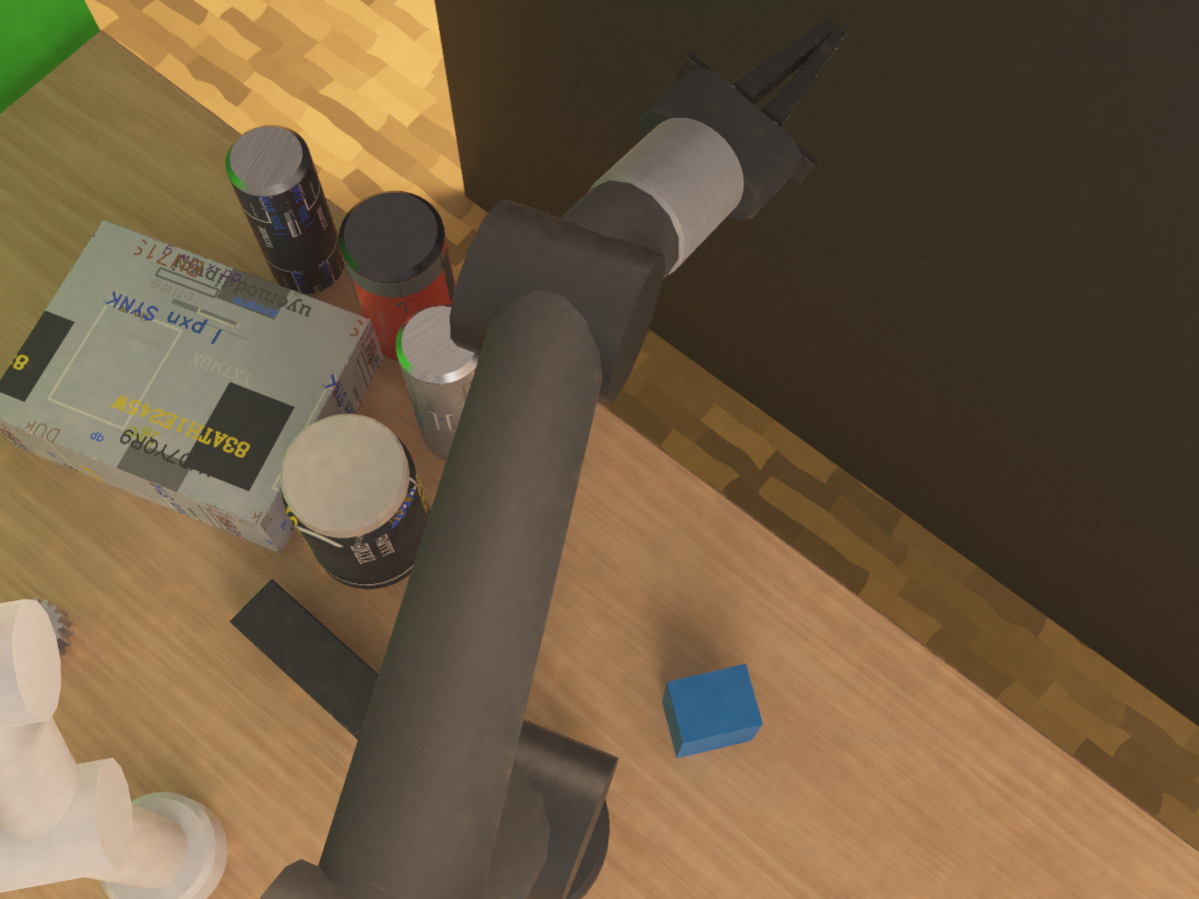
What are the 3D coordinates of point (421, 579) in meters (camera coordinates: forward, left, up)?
(0.538, 0.075, -0.054)

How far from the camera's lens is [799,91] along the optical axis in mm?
794

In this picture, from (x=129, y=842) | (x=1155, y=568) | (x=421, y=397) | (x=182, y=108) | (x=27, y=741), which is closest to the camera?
(x=27, y=741)

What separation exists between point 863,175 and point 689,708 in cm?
55.4

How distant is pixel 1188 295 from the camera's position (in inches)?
37.63

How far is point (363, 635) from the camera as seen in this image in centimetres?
82.8

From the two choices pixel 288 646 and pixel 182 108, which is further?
pixel 182 108

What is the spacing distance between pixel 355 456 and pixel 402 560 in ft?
0.292

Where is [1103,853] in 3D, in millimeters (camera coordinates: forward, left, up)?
(781, -306, -245)

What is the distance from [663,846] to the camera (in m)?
0.780

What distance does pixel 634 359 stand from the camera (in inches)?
27.62

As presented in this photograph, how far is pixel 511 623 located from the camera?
1.725ft

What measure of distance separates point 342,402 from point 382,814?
1.411ft

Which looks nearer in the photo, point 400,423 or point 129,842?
point 129,842

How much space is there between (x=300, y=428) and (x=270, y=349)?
2.39 inches

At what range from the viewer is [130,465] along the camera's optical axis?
2.647ft

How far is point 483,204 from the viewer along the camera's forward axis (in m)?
1.709
